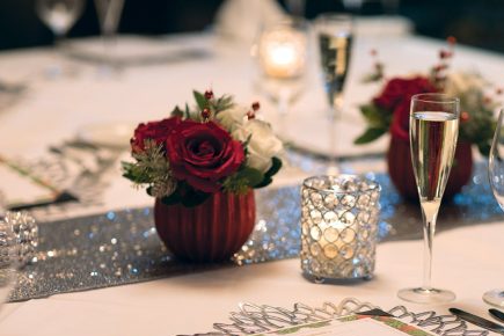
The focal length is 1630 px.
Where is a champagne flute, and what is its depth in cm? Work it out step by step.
Position in the image: (432, 175)
Endpoints: (425, 302), (435, 94)
Span in pixels = √((435 − 425)² + (302 − 94)²) = 208 px
True span ≈ 22.4 cm
Distance = focal length × true span ÷ span in pixels = 1630 × 22.4 ÷ 208 = 175.5 cm
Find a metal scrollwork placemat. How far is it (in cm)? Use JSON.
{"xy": [301, 315], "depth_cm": 173.3}
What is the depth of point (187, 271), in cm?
189.2
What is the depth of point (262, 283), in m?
1.851
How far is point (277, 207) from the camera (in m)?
2.201
